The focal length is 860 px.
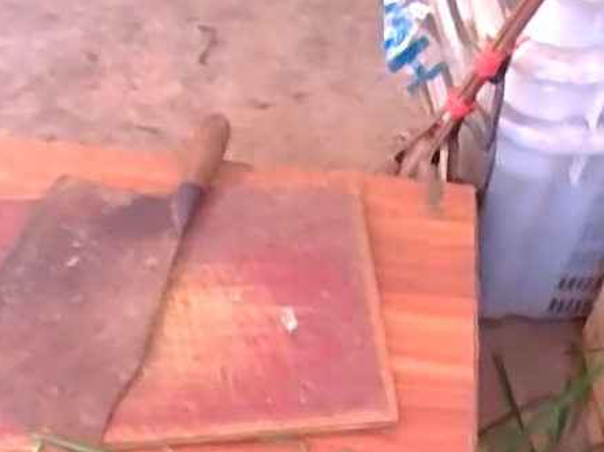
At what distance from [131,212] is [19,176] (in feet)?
0.50

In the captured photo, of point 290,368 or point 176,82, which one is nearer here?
point 290,368

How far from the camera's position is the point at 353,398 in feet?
2.16

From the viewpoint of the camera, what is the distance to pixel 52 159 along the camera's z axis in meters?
0.88

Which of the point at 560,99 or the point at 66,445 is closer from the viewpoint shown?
the point at 66,445

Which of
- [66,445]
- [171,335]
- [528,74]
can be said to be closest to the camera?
[66,445]

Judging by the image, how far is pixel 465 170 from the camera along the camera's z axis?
3.165 feet

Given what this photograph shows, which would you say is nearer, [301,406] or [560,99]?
[301,406]

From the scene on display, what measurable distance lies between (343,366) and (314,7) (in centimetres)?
146.6

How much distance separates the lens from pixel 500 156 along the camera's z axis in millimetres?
907

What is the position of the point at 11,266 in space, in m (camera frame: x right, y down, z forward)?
(-0.244, 0.035, 0.739)

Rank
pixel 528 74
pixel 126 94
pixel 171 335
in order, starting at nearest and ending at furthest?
pixel 171 335 → pixel 528 74 → pixel 126 94

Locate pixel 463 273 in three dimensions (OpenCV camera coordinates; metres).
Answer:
(0.150, 0.044, 0.787)

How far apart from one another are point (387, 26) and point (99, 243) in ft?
1.23

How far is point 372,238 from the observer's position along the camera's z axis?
0.80 meters

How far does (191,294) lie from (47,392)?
14.3 centimetres

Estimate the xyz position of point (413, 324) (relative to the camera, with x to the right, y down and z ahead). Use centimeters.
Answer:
(9.6, 8.5, 73.3)

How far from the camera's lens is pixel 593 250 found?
3.277 ft

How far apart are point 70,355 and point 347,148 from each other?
880 mm

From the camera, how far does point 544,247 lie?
104.1cm

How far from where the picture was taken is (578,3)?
29.50 inches

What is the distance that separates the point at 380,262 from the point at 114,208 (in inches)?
9.69

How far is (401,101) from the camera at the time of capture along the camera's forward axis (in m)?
1.53
